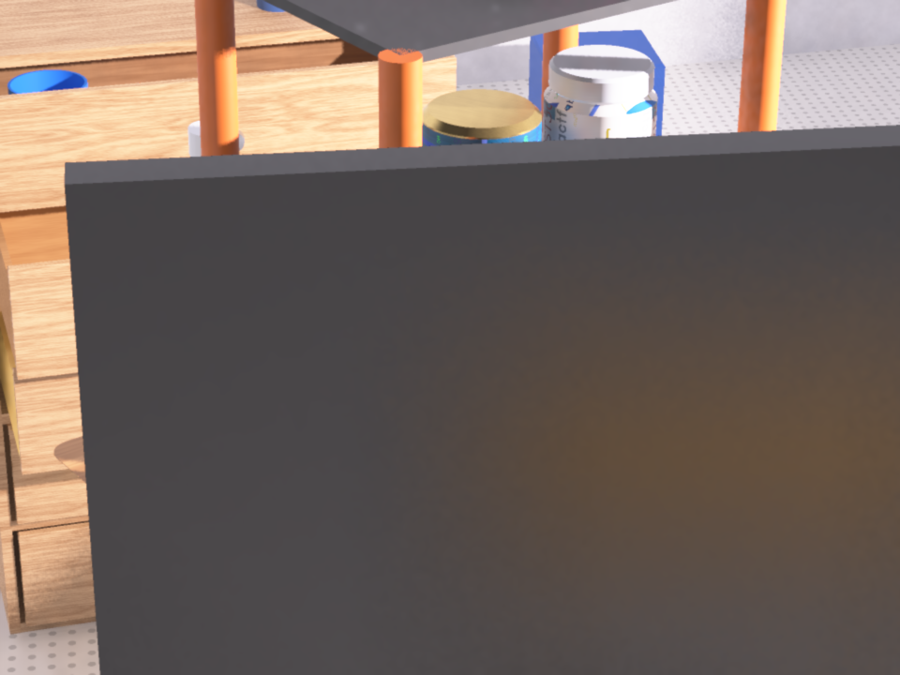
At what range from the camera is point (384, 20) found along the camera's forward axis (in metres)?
1.140

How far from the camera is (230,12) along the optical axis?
122.4 centimetres

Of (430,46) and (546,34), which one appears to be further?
(546,34)

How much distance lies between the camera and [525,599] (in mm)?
905

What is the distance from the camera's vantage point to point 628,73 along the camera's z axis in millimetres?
1241

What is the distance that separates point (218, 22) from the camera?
1222mm

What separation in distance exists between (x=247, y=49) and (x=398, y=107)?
1756mm

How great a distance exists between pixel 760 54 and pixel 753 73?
0.012m

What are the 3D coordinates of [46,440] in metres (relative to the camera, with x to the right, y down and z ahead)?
(-0.459, 0.117, 2.617)

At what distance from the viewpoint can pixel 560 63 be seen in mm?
1255

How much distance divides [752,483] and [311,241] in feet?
0.669

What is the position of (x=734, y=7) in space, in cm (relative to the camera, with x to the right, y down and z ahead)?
(58.8, -68.3, 475.2)

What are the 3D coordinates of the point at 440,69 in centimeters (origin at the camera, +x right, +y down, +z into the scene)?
(-1.1, -30.5, 262.1)

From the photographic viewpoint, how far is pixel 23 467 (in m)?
2.624

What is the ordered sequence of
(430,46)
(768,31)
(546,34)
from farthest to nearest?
(546,34) > (768,31) > (430,46)

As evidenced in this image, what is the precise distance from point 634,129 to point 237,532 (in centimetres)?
45.6

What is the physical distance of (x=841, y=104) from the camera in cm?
457.7

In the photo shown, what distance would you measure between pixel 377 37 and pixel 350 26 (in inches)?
0.80

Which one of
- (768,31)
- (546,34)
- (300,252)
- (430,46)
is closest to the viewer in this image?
(300,252)

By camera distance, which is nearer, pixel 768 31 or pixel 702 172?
pixel 702 172

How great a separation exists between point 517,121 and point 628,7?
93mm

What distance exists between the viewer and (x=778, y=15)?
1.225 meters

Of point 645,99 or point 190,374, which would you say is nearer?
point 190,374
